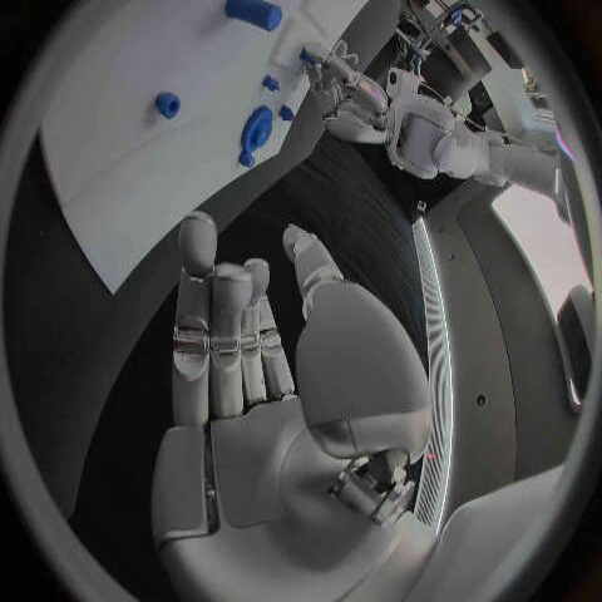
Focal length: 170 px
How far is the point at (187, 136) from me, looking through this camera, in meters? 0.107 meters.
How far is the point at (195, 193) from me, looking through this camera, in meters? 0.174 meters.
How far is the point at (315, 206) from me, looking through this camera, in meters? 1.006 meters.
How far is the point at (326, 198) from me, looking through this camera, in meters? 1.115 meters.
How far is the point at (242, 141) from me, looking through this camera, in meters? 0.187 meters.
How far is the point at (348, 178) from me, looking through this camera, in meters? 1.519 meters.
